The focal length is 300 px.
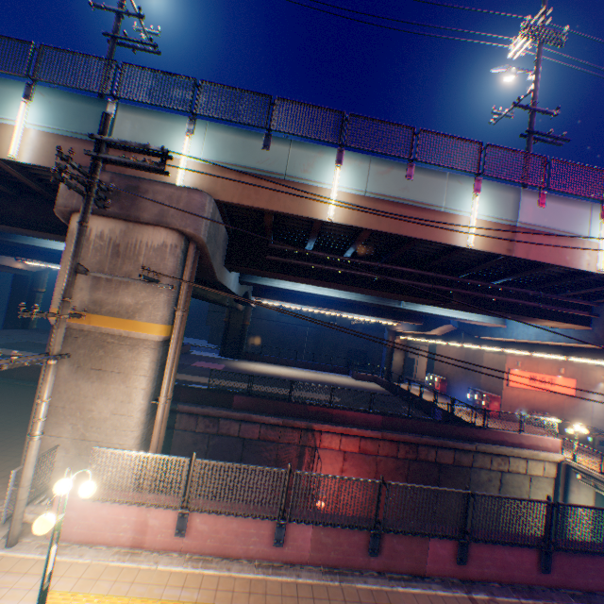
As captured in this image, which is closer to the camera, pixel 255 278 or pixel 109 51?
pixel 109 51

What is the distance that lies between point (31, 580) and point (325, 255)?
12.2m

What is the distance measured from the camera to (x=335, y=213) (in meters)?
10.2

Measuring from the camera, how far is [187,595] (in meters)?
6.09

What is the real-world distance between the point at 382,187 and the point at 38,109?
1131 centimetres

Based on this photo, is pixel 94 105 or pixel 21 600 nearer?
pixel 21 600

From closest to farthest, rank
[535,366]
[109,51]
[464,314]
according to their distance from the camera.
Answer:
[109,51] < [464,314] < [535,366]

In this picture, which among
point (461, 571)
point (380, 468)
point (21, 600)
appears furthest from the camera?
point (380, 468)

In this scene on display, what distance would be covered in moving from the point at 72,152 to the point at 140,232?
8.84 ft

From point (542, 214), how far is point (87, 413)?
1618cm

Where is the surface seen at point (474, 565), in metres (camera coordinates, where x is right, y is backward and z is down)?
(4.40, -7.72, 6.74)

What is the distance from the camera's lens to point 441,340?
97.7 ft

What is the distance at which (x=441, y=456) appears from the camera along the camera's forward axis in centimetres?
1855

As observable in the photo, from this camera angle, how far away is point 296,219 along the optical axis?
1137 cm

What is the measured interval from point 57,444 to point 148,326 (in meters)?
3.98

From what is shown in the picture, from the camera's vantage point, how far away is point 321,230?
1182 centimetres

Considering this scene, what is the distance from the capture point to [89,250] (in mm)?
8695

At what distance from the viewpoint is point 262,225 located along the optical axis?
1233 centimetres

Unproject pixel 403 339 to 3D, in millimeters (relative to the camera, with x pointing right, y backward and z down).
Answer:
(13752, -40938, 5053)

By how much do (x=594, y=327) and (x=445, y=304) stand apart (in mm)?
7097

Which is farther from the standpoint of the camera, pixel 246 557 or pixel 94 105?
pixel 94 105

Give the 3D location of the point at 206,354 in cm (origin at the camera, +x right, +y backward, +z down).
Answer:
(-1220, -3847, 667)

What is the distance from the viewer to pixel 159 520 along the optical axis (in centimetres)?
709
